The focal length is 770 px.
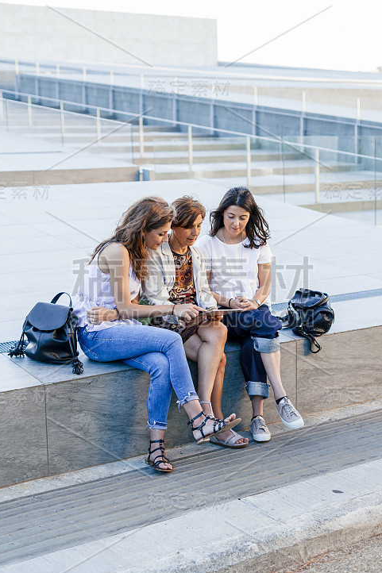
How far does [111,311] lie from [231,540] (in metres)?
1.41

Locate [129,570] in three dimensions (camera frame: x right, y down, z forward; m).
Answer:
(-0.24, 1.10, 2.97)

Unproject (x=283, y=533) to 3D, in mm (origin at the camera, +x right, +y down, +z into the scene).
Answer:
(398, 1060, 3285)

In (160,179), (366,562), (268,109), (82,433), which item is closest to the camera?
(366,562)

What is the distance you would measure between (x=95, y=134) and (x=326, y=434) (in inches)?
453

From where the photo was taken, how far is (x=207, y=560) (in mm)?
3074

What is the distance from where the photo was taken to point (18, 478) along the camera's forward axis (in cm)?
371

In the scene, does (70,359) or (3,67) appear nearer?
(70,359)

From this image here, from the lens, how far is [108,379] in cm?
391

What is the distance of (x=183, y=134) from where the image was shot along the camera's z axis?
615 inches

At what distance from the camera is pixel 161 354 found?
12.9 feet

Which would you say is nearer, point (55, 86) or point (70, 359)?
point (70, 359)

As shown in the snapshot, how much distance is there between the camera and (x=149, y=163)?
1411 centimetres

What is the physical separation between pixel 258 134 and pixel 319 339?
13.5 meters

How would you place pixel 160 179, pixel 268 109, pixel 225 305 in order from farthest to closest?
pixel 268 109, pixel 160 179, pixel 225 305

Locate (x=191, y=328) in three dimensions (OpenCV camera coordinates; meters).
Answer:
(0.00, 0.23, 4.21)

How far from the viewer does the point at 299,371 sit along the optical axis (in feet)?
15.2

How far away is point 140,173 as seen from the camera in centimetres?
1272

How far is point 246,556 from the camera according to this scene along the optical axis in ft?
10.3

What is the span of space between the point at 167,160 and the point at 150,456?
9604 millimetres

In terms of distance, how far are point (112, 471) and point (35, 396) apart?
0.58m

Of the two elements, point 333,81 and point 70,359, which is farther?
point 333,81

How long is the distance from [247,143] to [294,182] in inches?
50.7
